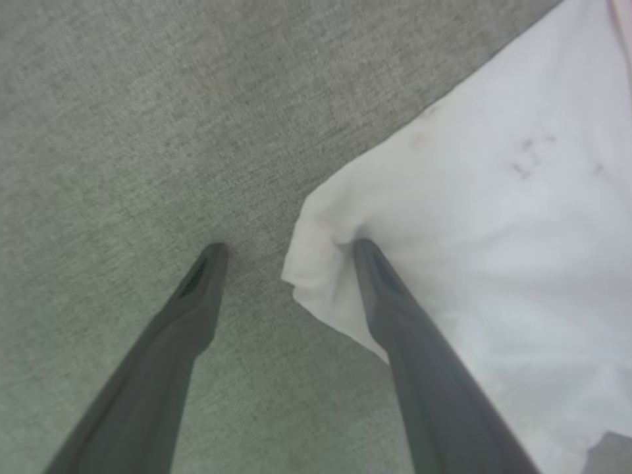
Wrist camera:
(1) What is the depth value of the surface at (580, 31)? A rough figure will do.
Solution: about 3 inches
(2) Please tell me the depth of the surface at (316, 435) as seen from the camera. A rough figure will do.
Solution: about 4 inches
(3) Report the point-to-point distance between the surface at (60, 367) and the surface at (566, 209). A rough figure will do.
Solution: about 7 inches
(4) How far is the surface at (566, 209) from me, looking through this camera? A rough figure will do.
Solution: about 4 inches
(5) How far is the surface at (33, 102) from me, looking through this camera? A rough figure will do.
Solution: about 4 inches
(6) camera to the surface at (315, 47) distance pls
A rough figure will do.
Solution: about 4 inches
